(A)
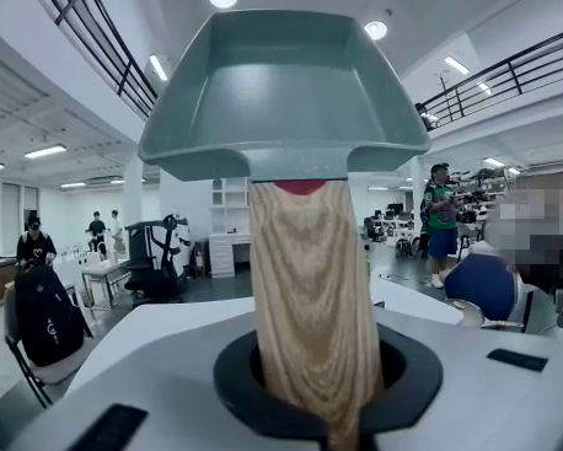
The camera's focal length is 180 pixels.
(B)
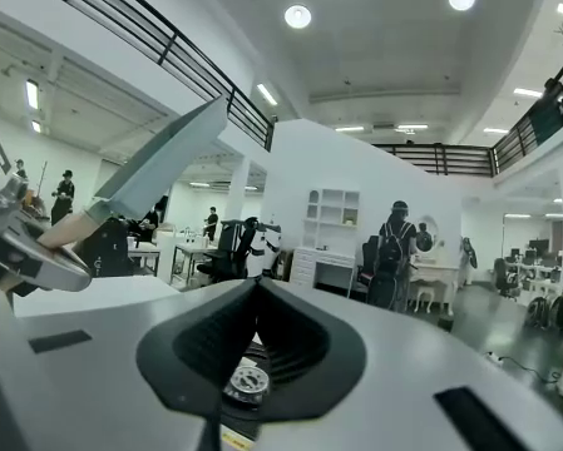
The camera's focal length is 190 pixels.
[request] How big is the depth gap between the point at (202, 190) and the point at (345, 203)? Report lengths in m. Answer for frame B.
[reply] The difference in camera distance, the point at (202, 190) minus the point at (345, 203), is 3.30 m.
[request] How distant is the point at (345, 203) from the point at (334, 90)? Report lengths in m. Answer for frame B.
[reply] A string stretched from the point at (334, 90) to the point at (345, 203) would measure 4.80 m.
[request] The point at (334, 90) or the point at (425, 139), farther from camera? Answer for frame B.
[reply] Checking the point at (334, 90) against the point at (425, 139), the farther from the camera turns out to be the point at (425, 139).
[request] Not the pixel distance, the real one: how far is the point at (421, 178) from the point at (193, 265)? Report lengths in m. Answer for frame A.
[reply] The segment joining the point at (421, 178) and the point at (193, 265) has a length of 5.17 m.
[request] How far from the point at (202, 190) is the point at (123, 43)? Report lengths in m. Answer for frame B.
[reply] The vector from the point at (123, 43) to the point at (202, 190) has a length of 5.64 m.
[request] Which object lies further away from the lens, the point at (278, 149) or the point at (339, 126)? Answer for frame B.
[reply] Of the two, the point at (278, 149) and the point at (339, 126), the farther is the point at (339, 126).
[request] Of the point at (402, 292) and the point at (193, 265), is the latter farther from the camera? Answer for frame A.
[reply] yep
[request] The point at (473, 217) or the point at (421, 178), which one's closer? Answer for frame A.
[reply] Between the point at (421, 178) and the point at (473, 217), the lens is nearest to the point at (473, 217).
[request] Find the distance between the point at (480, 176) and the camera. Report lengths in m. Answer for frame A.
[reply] The depth of the point at (480, 176) is 2.10 m.
